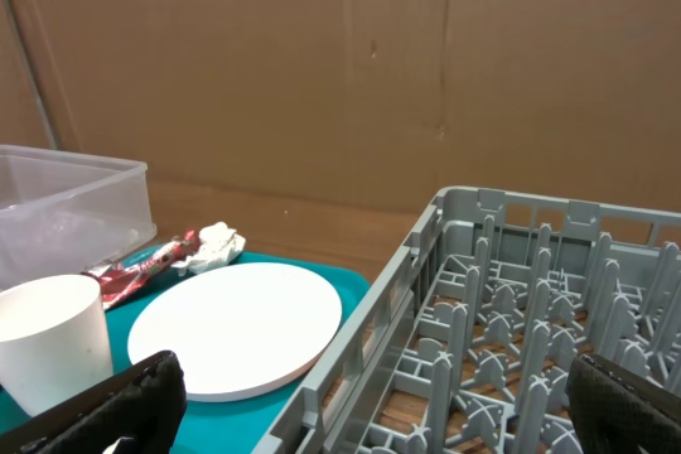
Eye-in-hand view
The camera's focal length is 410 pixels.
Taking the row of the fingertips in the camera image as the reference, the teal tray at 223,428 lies below it.
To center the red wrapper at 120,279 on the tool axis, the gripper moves 270 mm to the left and 157 mm down.
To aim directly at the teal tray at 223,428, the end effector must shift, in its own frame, down.
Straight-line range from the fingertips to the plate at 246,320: 340 mm.
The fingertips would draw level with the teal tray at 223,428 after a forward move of 136 mm.
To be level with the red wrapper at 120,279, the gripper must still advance 290 mm.
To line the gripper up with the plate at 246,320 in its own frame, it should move 130 mm to the left and 183 mm down.
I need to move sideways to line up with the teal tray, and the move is 112 mm to the left.
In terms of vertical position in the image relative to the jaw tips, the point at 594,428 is further down.
